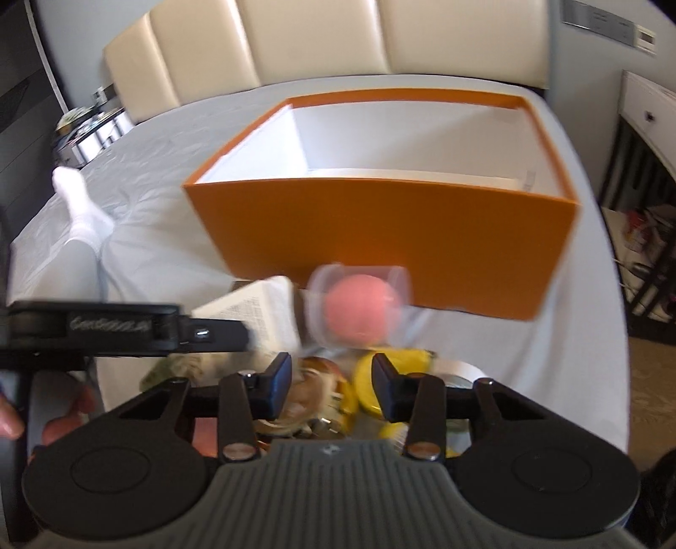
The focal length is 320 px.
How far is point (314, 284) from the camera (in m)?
0.213
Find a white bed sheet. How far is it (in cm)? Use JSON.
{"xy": [566, 359], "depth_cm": 19.3}
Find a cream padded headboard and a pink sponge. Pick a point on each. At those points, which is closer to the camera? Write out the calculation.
Cream padded headboard: at (189, 50), depth ~ 87.6 cm
Pink sponge: at (362, 305), depth ~ 20.3 cm
Comparison: 20.3 < 87.6
Answer: pink sponge
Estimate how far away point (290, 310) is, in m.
0.211
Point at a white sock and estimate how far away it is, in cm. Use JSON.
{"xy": [92, 225], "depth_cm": 43.2}
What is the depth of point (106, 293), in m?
0.351
